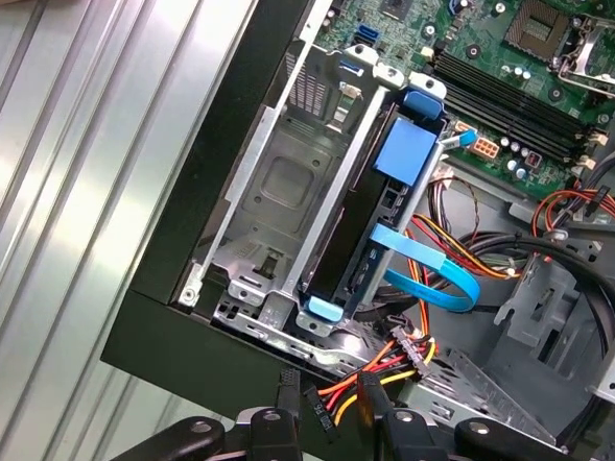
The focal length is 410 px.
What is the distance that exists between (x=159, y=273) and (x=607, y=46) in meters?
0.376

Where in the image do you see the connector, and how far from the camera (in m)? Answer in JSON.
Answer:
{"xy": [321, 405], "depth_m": 0.166}

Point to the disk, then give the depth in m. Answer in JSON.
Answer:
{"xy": [387, 218], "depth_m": 0.198}

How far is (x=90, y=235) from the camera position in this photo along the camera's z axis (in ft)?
1.150

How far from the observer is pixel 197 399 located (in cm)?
18.1

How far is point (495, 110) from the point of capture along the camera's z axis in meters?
0.323

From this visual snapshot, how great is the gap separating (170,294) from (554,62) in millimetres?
338

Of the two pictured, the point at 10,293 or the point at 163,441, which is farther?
the point at 10,293

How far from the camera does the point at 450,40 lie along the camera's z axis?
0.324 m

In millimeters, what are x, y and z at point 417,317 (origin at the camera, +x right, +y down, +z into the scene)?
(94, 75, 355)

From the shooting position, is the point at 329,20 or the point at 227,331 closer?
the point at 227,331

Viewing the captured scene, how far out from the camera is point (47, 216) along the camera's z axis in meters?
0.348

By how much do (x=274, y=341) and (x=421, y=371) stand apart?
0.213 ft

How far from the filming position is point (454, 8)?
0.317m

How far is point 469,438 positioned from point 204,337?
4.51 inches

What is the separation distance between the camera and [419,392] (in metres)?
0.187

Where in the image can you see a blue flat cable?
(453, 272)

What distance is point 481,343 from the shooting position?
14.07 inches

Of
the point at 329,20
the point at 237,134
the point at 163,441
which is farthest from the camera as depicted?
the point at 329,20

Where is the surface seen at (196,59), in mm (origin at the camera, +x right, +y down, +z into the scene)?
(-92, -143, 342)
